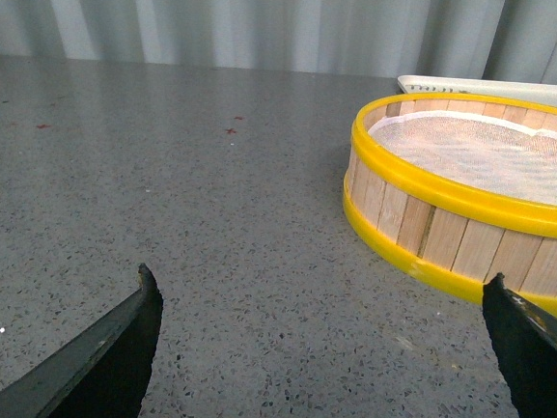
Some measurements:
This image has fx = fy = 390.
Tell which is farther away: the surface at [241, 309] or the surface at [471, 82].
That's the surface at [471, 82].
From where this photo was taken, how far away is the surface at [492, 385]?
6.8in, roughly.
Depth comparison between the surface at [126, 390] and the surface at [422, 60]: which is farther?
Probably the surface at [422, 60].
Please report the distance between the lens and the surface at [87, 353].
It's 2.8in away.
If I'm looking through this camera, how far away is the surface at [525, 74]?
Roughly 27.3in from the viewpoint.
